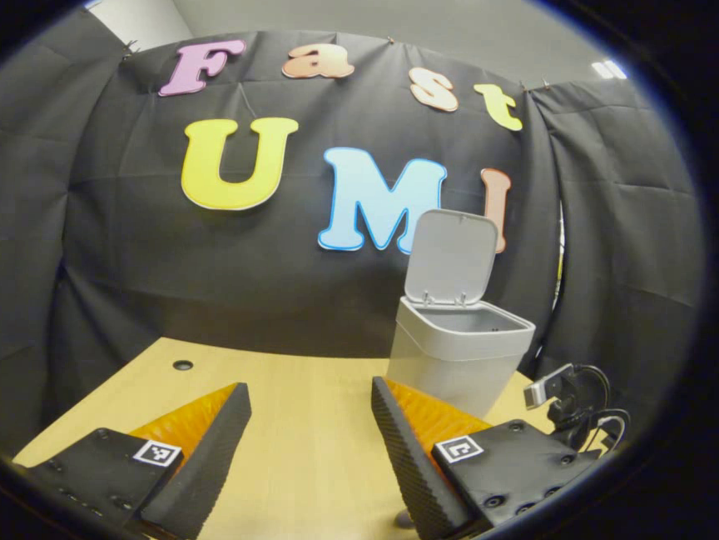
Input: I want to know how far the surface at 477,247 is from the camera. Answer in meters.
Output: Close to 0.550 m.
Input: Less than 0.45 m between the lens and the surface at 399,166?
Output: no
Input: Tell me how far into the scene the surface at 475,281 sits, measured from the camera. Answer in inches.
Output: I'd say 22.3 in.
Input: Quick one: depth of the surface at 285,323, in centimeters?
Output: Around 76.0 cm.
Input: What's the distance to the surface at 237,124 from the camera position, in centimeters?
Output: Roughly 60.6 cm.
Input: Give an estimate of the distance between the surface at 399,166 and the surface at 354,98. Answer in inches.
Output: I get 11.4 in.
